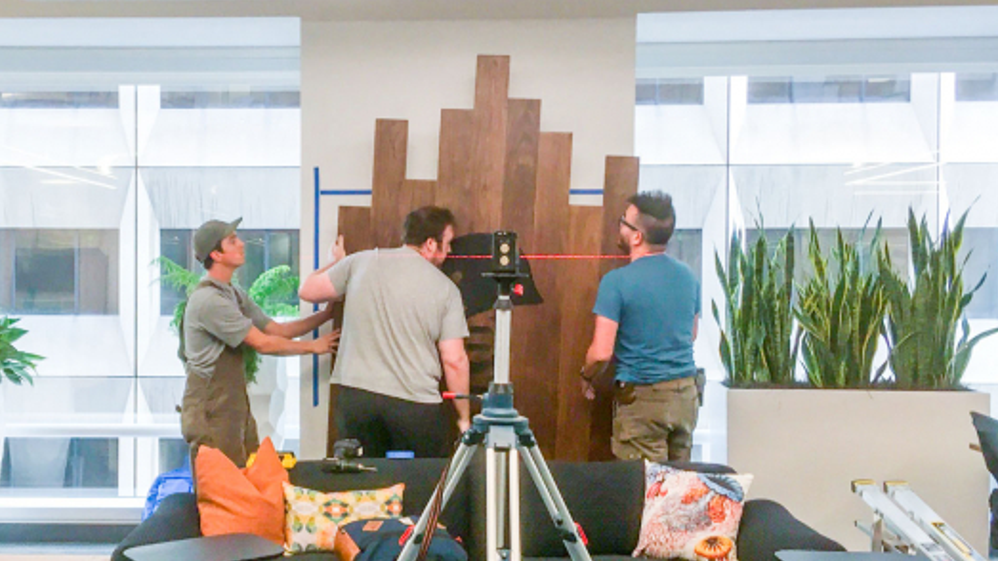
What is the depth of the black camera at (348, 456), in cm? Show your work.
Edge pixels: (328, 467), (376, 468)
True span ≈ 17.1 cm
Apparent span = √((376 − 328)² + (468 − 467)²) = 48 px
Focal length ≈ 960 px
Depth = focal length × true span / apparent span = 960 × 17.1 / 48 = 342.0 cm
